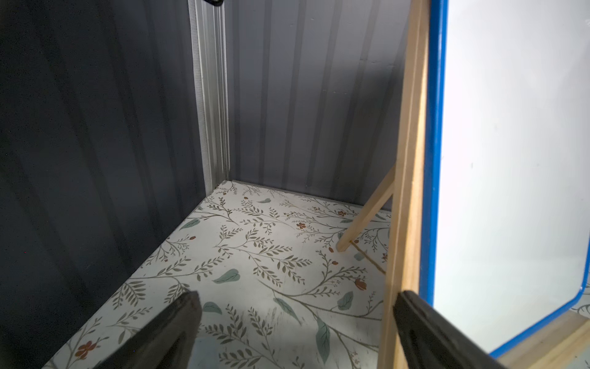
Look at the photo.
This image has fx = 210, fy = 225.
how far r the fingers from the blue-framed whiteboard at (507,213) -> 5.7in.
